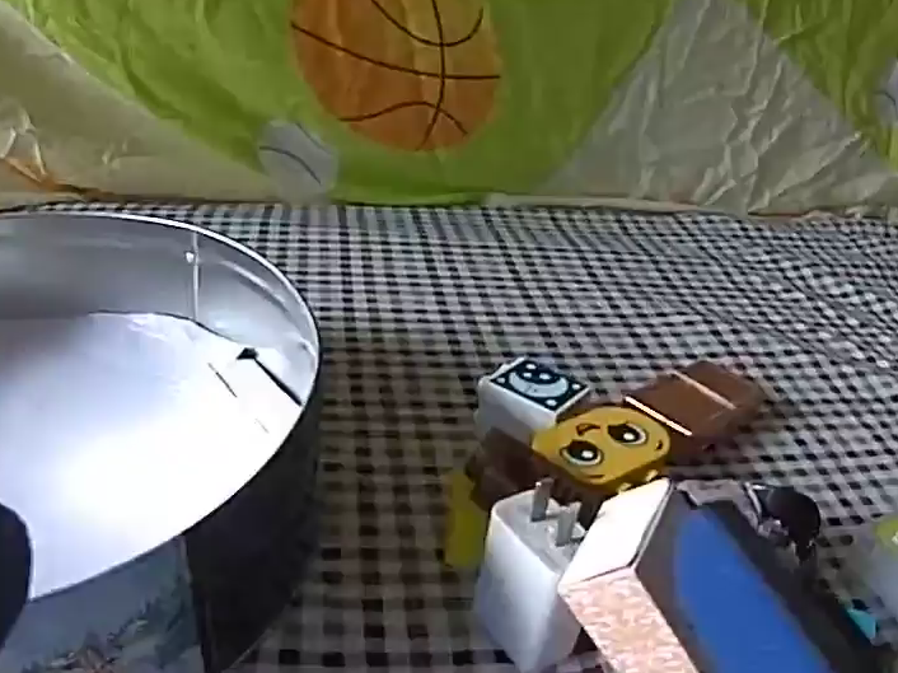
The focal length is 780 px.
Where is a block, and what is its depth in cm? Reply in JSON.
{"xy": [523, 395], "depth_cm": 31.9}
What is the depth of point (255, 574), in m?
0.216
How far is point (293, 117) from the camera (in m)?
0.558
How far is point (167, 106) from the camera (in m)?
0.546
